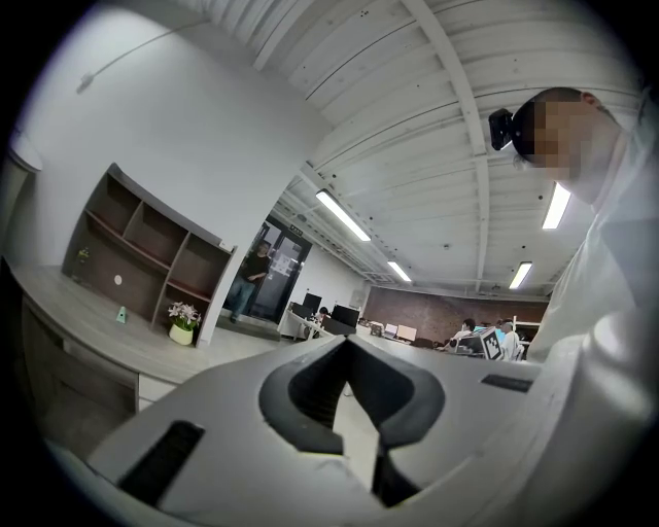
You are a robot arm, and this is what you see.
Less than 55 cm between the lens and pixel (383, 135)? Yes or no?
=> No
